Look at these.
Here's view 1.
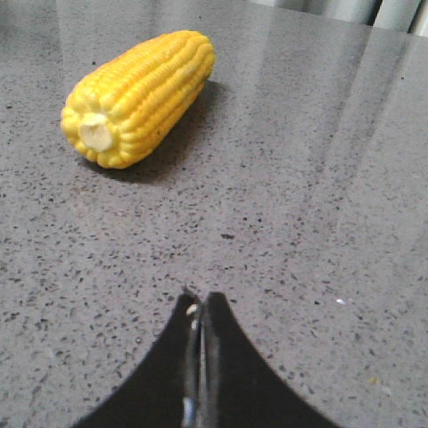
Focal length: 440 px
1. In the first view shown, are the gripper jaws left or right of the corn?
right
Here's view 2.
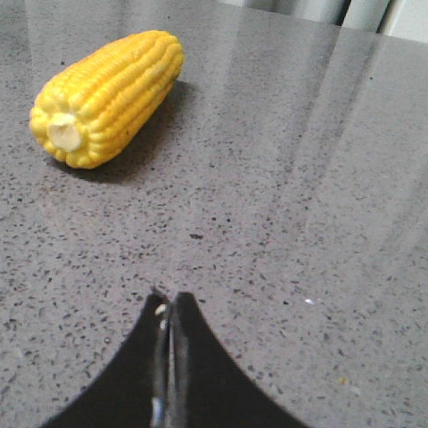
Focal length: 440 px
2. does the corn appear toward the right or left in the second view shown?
left
